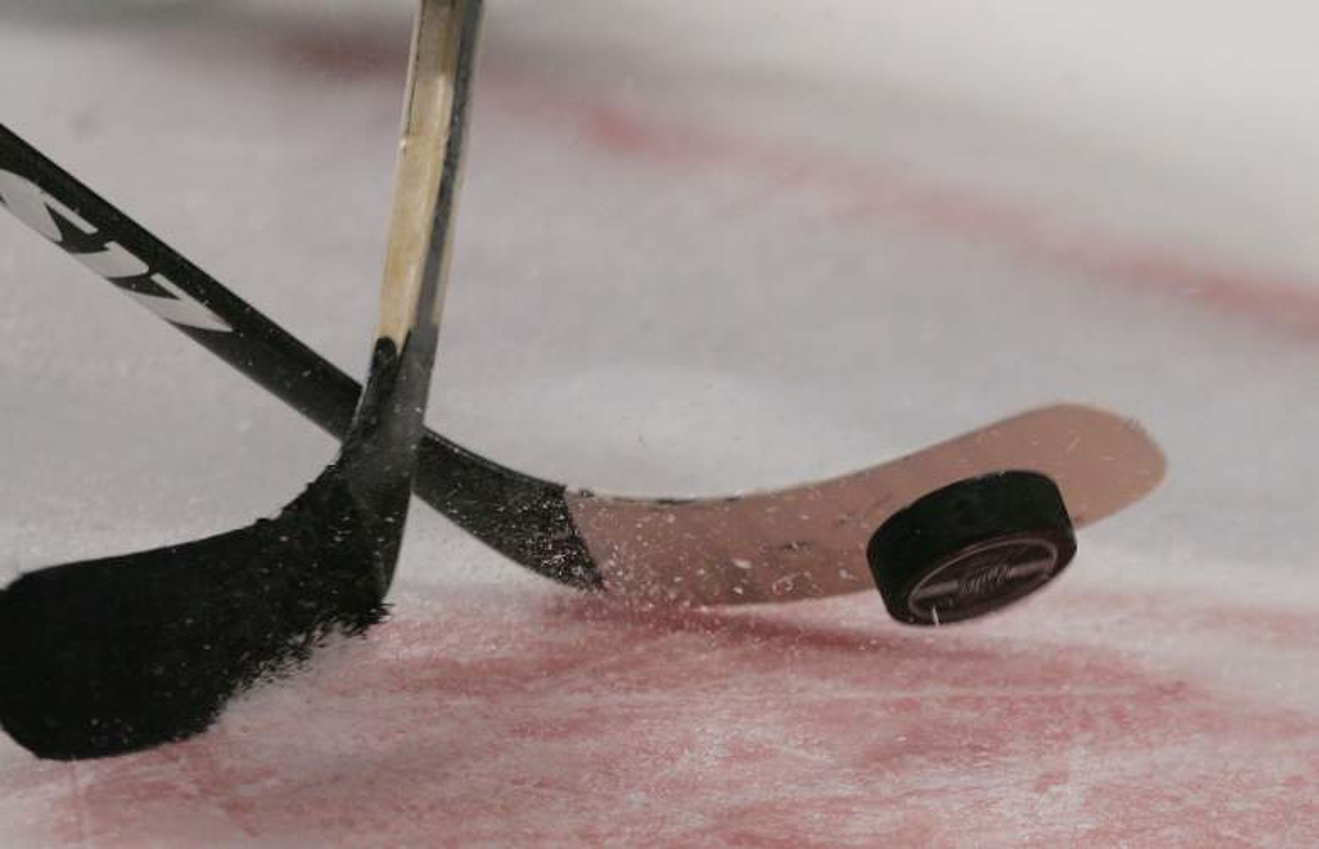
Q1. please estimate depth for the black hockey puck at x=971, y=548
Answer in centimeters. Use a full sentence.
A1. The range from the camera to the black hockey puck at x=971, y=548 is 81.7 centimeters.

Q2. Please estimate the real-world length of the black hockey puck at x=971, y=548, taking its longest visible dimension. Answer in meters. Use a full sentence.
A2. In the real world, the longest dimension of the black hockey puck at x=971, y=548 is about 0.076 meters.

